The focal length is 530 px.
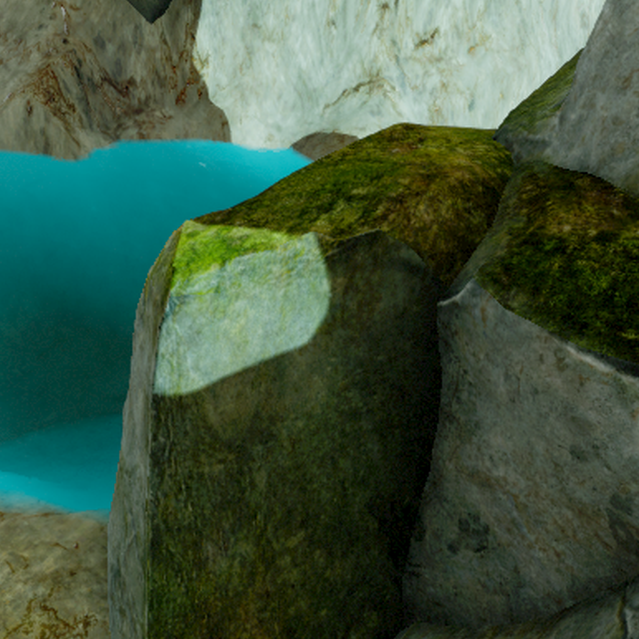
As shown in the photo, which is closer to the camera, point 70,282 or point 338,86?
point 70,282

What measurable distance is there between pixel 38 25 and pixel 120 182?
5111 mm

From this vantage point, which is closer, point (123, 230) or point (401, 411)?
point (401, 411)

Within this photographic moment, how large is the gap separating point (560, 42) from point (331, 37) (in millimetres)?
11576

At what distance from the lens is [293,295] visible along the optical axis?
4167 millimetres

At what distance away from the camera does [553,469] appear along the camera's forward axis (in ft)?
10.4

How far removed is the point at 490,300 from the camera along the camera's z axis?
11.2ft

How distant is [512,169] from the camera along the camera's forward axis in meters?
4.85

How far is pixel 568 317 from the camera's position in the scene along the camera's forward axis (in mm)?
3075

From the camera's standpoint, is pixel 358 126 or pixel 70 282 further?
pixel 358 126

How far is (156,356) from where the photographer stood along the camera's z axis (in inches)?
169

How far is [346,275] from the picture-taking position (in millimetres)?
4079

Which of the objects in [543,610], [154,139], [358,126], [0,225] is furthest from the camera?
[358,126]

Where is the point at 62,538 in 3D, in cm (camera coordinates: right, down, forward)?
(-370, 315, 693)

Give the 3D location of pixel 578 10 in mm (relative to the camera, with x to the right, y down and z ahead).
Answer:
(10930, -13205, 26098)

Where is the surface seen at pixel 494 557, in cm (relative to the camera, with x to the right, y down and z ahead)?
(113, 159, 357)

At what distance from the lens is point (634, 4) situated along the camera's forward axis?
12.9ft

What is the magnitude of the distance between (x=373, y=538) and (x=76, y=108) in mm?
16243

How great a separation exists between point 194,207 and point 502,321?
15.6 metres

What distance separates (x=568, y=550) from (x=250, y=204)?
3690 mm

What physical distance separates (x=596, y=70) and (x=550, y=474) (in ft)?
9.35

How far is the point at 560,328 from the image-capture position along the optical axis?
3046 mm

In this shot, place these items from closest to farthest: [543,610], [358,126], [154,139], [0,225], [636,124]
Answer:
[543,610]
[636,124]
[0,225]
[154,139]
[358,126]
